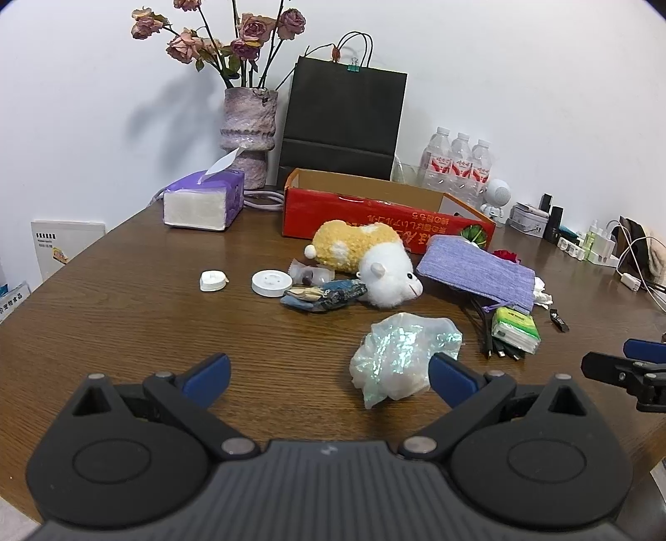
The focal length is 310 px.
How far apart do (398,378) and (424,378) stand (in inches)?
0.67

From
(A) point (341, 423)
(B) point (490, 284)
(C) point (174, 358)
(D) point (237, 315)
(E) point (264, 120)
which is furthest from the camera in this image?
(E) point (264, 120)

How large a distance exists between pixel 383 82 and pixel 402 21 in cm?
24.9

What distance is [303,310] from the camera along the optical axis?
286 millimetres

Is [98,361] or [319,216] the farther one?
[319,216]

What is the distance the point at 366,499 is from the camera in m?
0.044

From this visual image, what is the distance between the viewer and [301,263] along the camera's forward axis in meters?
0.351

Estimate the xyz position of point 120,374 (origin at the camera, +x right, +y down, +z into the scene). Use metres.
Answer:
(-0.151, 0.068, 0.178)

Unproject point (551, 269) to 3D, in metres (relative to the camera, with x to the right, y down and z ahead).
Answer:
(0.461, -0.020, 0.530)

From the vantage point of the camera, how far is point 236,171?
487 mm

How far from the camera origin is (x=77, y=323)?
0.684ft

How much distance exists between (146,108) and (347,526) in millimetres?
965

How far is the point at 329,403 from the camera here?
0.195m

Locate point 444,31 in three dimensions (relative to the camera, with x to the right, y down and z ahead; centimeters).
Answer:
(30.9, -67.5, 59.9)

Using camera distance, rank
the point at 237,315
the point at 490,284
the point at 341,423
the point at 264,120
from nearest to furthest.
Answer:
the point at 341,423, the point at 237,315, the point at 490,284, the point at 264,120

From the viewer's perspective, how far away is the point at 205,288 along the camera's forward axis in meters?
0.287

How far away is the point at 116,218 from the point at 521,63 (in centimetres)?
133.9

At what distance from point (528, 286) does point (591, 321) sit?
17.1cm

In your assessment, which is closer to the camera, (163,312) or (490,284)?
(163,312)

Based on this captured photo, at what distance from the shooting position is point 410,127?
0.737m

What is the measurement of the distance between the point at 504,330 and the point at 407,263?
11.9cm

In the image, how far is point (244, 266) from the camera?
346 mm

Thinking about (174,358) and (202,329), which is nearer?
(174,358)
